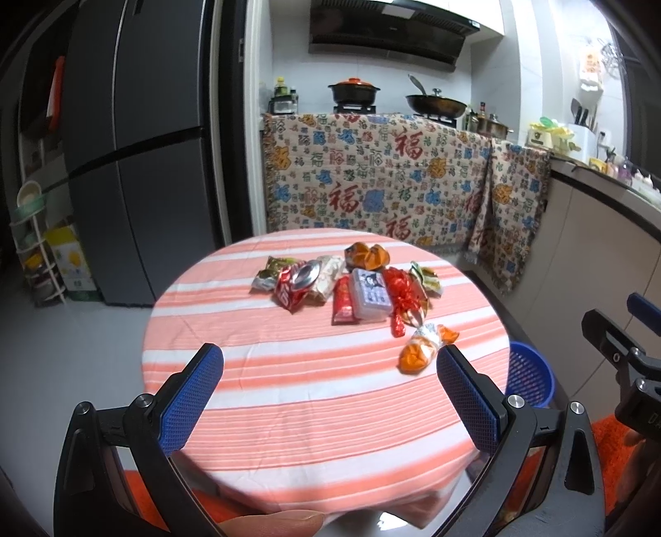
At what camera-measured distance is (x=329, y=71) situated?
114.0cm

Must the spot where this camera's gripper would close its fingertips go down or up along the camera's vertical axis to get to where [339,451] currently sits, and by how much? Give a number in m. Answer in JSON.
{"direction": "down", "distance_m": 0.162}

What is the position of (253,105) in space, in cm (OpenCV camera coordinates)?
(-26.0, -57.6, 71.1)

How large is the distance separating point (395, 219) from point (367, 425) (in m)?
0.916

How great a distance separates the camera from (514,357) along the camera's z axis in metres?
0.638

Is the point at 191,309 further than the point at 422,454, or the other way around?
the point at 191,309

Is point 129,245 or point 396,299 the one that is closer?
point 396,299

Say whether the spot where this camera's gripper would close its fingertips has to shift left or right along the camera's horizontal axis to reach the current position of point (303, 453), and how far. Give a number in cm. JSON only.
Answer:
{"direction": "left", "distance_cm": 2.8}

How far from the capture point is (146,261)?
3.149 feet

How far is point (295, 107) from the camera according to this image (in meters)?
0.937

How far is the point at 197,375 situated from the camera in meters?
0.083

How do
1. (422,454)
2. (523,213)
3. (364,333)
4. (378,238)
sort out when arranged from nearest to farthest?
(422,454) < (364,333) < (378,238) < (523,213)

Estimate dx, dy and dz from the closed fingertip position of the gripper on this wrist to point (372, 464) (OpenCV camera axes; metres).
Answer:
(0.047, 0.173, 0.088)

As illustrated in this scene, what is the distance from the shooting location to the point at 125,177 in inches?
29.61

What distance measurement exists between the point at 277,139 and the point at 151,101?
1.796ft

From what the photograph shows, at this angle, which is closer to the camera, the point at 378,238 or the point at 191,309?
the point at 191,309

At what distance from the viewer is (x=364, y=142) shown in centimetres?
85.6

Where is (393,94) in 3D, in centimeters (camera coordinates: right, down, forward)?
(39.5, -109.7, 124.8)

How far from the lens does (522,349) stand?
24.12 inches

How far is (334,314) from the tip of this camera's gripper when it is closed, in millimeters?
289

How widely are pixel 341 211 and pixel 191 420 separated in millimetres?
987

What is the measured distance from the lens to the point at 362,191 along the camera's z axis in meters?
0.963

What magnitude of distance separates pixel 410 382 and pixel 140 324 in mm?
1321

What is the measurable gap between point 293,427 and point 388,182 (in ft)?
3.026

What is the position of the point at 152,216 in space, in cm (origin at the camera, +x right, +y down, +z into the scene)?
(-73.5, -24.0, 85.9)

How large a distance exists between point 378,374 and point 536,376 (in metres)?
0.656

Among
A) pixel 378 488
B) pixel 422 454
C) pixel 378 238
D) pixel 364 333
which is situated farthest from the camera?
pixel 378 238
